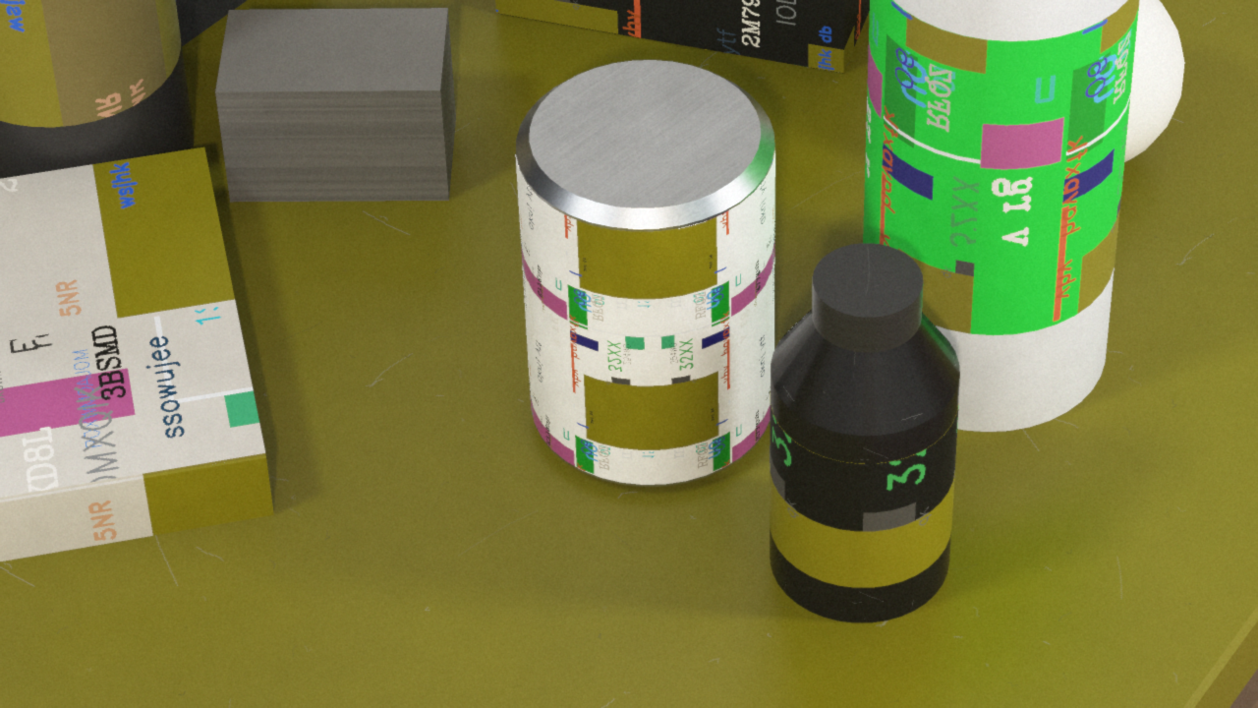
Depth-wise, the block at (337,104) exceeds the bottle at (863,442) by 16.2 cm.
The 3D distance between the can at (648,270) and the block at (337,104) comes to 17.7 cm.
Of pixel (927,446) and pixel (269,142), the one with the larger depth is pixel (269,142).
